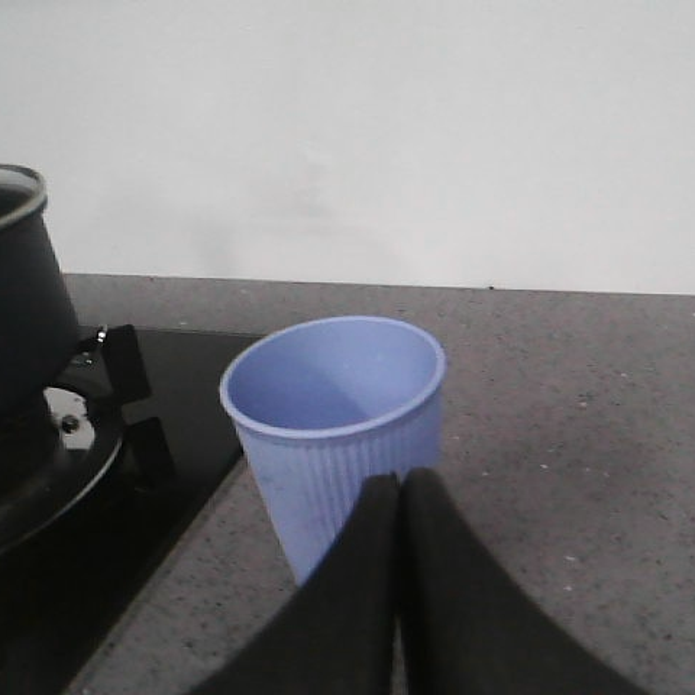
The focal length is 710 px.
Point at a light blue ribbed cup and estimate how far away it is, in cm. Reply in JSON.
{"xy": [332, 401], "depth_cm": 30.7}
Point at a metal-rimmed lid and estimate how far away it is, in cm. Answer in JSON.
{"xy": [13, 191], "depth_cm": 36.7}
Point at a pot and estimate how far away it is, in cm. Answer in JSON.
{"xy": [6, 317], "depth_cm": 31.9}
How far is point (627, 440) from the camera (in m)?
0.375
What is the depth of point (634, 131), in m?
0.481
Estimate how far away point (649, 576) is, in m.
0.296
